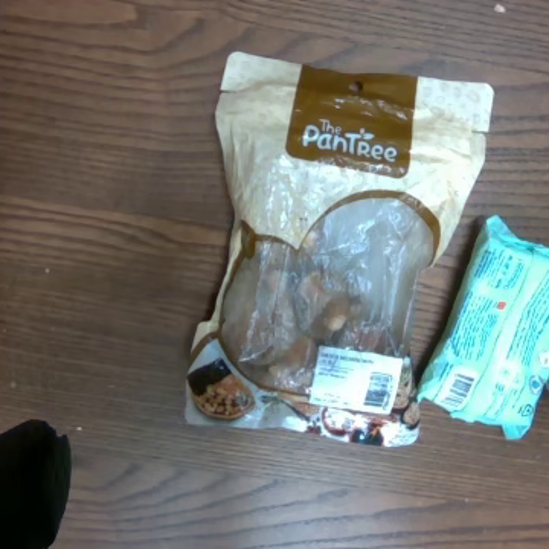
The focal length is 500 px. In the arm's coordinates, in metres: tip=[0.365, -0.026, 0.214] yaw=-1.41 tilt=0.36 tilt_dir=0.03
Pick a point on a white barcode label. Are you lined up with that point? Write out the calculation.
White barcode label: at (357, 375)
Where the gripper would land: (282, 300)
Offset right in the picture: about 0.043 m
Offset up in the picture: about -0.042 m
Picture right, in the arm's axes = (cos(yaw), sin(yaw)) = (cos(-1.41), sin(-1.41)) = (0.160, -0.987)
Picture up, in the arm's axes = (-sin(yaw), cos(yaw)) = (0.987, 0.160)
Move = offset right * picture right + offset up * picture up = 0.043 * (0.160, -0.987) + (-0.042) * (0.987, 0.160) = (-0.035, -0.049) m
Target = tip + move = (0.365, -0.026) + (-0.035, -0.049) = (0.330, -0.075) m
Distance to move = sqrt((-0.035)^2 + (-0.049)^2) = 0.060 m
Lined up (within 0.02 m)? 0.060 >= 0.02, so no
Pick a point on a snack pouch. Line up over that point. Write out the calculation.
Snack pouch: at (354, 147)
Where the gripper would land: (282, 300)
Offset right in the picture: about 0.038 m
Offset up in the picture: about 0.087 m
Picture right, in the arm's axes = (cos(yaw), sin(yaw)) = (cos(-1.41), sin(-1.41)) = (0.160, -0.987)
Picture up, in the arm's axes = (-sin(yaw), cos(yaw)) = (0.987, 0.160)
Move = offset right * picture right + offset up * picture up = 0.038 * (0.160, -0.987) + 0.087 * (0.987, 0.160) = (0.092, -0.024) m
Target = tip + move = (0.365, -0.026) + (0.092, -0.024) = (0.457, -0.050) m
Distance to move = sqrt(0.092^2 + (-0.024)^2) = 0.095 m
Lined up before the move (within 0.02 m)? 0.095 >= 0.02, so no
